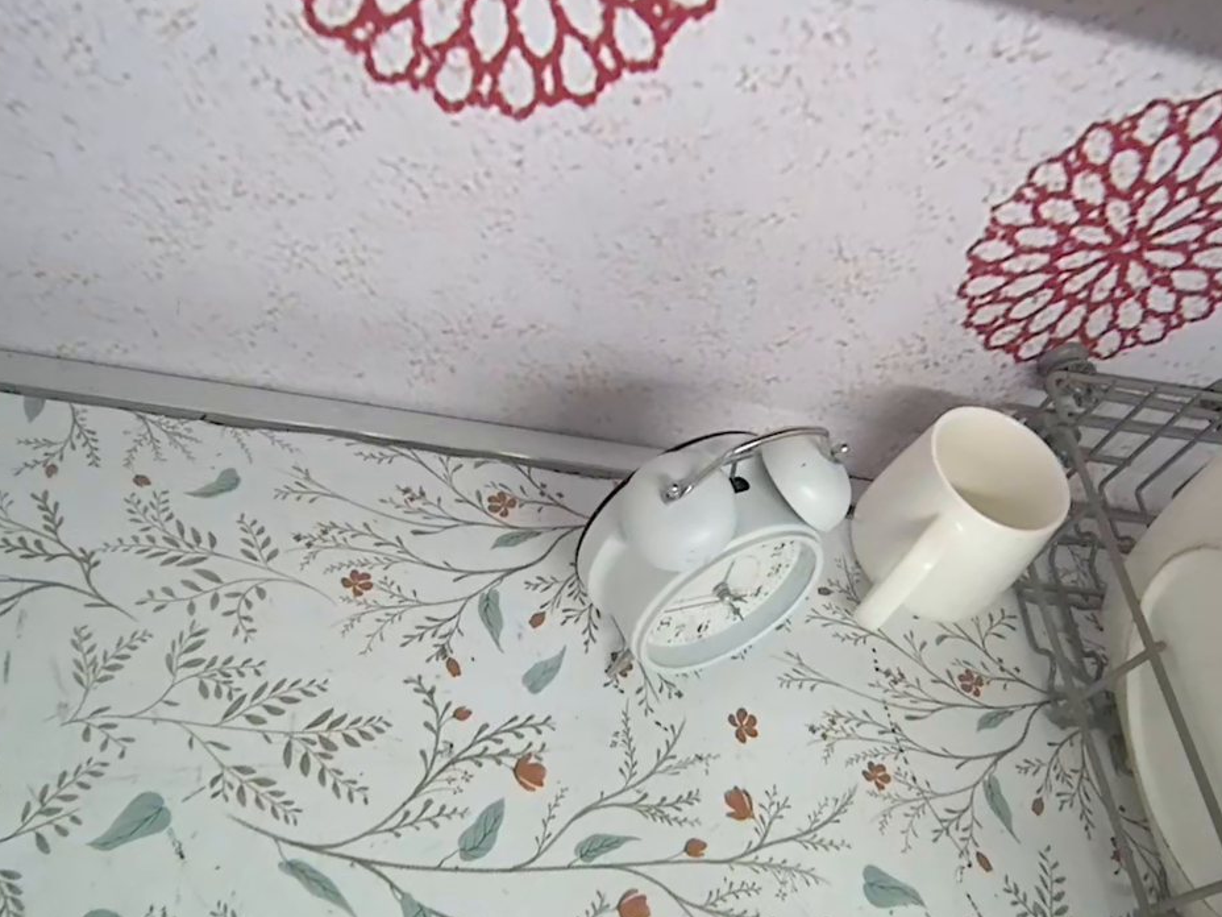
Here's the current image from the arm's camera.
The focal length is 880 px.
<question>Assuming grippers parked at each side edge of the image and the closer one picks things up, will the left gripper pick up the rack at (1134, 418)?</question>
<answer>no</answer>
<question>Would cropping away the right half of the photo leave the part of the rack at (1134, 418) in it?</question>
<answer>no</answer>
